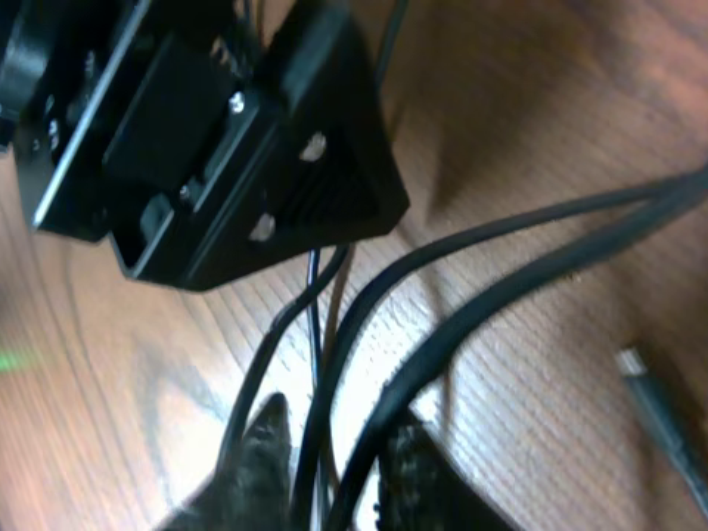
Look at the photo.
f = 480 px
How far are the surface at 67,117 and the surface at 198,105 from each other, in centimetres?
around 2.8 centimetres
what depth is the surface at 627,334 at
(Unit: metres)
around 0.149 metres
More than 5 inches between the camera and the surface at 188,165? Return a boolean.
false
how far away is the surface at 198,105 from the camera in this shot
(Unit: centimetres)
around 8.4 centimetres
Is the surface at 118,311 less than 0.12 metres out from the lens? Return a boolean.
false
